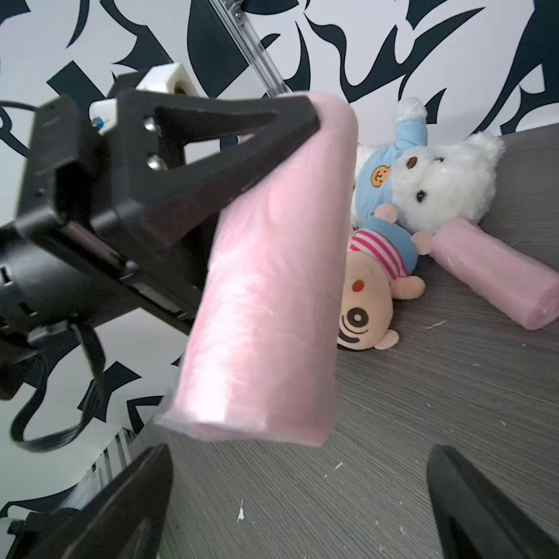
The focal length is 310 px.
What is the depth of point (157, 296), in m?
0.134
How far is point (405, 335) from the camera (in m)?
0.361
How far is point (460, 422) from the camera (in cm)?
27.2
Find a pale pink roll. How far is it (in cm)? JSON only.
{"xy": [261, 356], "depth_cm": 9.6}
